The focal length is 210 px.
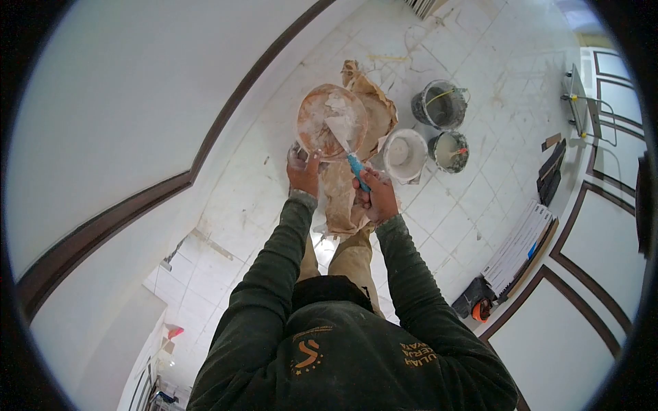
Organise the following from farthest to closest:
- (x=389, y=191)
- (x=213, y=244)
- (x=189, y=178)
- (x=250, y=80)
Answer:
1. (x=213, y=244)
2. (x=189, y=178)
3. (x=250, y=80)
4. (x=389, y=191)

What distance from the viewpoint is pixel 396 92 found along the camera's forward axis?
3.359 feet

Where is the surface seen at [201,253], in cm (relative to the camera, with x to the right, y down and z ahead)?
(-88.7, 33.9, 125.0)

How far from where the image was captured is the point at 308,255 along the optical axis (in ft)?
2.23

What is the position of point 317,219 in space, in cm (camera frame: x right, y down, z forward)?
(-7.0, 8.6, 122.7)

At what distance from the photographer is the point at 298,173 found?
42.3 cm

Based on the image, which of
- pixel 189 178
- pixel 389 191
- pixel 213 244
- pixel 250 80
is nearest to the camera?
pixel 389 191

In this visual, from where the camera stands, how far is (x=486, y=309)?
1357 millimetres

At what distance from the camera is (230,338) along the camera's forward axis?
0.23 m

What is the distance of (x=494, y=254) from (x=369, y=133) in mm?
1656

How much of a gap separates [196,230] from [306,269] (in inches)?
38.55

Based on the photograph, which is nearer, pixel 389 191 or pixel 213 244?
pixel 389 191

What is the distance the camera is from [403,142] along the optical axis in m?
1.12

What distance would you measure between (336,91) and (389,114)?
0.25m

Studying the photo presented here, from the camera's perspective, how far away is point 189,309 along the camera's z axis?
1439 mm

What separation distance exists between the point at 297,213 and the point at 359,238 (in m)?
0.73

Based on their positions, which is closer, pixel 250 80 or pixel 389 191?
pixel 389 191

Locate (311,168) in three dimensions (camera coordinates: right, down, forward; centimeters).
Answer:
(-3.5, -7.0, 41.1)

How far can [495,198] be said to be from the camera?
1243mm

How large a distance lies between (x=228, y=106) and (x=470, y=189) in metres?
1.45

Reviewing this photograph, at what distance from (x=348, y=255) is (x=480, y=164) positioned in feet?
3.62

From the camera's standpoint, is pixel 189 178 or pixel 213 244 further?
pixel 213 244

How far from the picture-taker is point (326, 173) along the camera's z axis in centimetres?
95.2
